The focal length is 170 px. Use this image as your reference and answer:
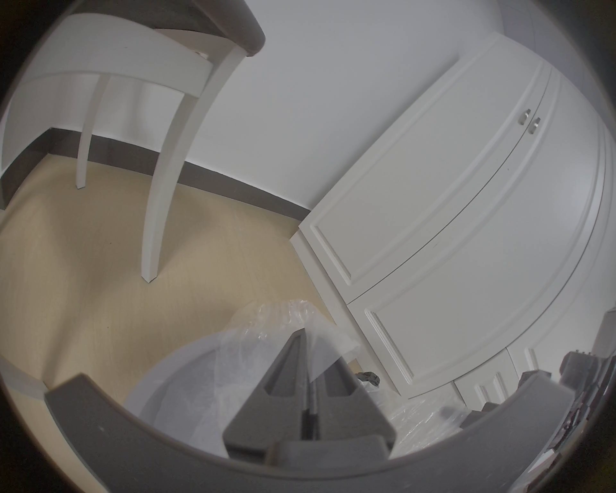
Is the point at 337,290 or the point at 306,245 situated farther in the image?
the point at 306,245

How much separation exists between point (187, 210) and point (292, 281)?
1.424ft

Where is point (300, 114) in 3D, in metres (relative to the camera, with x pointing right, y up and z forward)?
(-0.029, 0.507, 0.526)

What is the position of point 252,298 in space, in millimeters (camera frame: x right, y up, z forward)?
(-153, -139, 431)

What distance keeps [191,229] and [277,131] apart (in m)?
0.466

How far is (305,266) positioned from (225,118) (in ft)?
2.094

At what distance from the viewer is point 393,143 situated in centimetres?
50.5

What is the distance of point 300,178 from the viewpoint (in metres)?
0.786

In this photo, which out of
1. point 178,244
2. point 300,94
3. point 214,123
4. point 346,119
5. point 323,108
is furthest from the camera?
point 346,119

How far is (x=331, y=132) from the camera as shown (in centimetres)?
64.1

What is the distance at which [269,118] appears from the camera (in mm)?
492

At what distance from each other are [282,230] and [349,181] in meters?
0.389

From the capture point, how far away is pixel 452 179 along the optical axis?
0.381m

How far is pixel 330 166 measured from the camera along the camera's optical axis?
0.803 meters

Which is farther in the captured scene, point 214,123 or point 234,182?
point 234,182

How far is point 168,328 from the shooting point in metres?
0.238

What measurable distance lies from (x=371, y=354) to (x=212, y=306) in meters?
0.507

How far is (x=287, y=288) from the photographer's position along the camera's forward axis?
21.80 inches

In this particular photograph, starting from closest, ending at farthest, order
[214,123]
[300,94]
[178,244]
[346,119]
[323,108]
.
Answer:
[178,244], [214,123], [300,94], [323,108], [346,119]

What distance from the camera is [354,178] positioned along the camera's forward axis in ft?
1.947

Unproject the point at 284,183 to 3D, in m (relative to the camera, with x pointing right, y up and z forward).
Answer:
(-0.115, 0.307, 0.763)

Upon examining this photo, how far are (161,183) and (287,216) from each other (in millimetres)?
801
